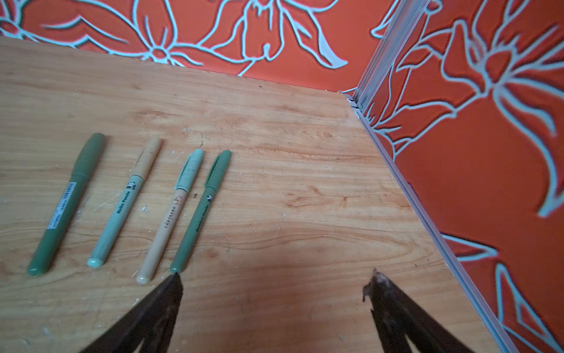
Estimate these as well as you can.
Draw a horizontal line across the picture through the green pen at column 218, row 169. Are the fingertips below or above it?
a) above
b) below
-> b)
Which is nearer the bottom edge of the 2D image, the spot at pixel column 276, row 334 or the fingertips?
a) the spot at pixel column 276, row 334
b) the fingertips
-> a)
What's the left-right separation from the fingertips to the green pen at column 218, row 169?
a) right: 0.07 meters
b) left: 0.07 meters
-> b)
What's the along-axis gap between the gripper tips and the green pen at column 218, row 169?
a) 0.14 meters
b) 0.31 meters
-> a)
